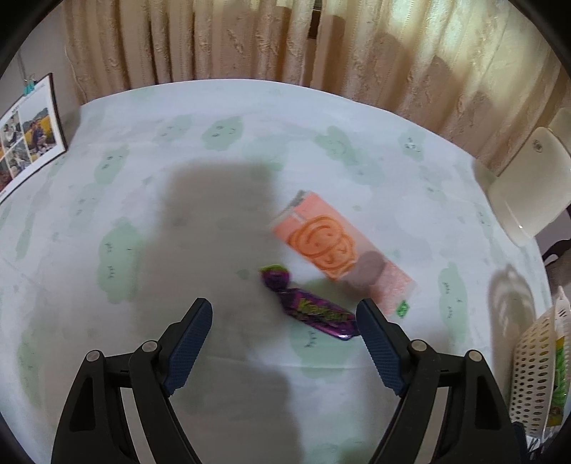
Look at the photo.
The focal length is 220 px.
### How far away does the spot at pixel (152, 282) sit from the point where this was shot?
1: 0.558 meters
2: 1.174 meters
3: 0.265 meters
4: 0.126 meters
4

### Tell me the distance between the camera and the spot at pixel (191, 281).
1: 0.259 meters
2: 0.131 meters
2

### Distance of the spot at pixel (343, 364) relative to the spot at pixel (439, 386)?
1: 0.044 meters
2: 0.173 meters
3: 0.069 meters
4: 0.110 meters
3

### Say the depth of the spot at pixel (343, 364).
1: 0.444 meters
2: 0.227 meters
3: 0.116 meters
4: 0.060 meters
3

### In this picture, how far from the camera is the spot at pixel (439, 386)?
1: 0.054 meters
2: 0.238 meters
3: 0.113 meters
1

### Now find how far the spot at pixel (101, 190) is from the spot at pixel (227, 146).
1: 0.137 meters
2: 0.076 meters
1

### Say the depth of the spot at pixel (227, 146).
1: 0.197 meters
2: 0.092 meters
1

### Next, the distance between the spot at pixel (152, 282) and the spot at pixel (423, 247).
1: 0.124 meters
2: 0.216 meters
2

